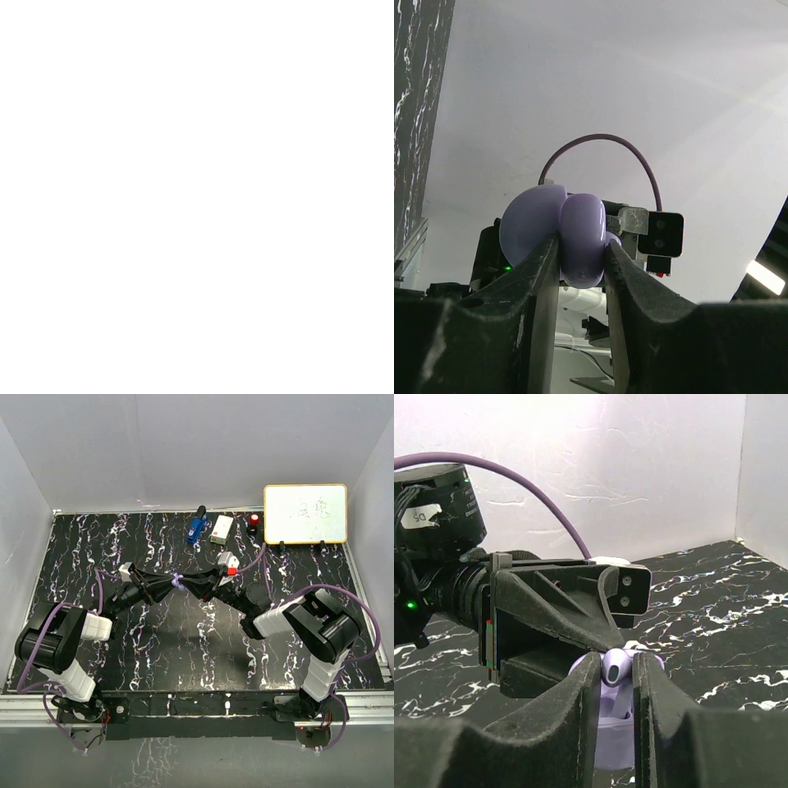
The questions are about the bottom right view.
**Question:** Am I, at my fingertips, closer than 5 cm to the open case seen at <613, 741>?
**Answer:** Yep

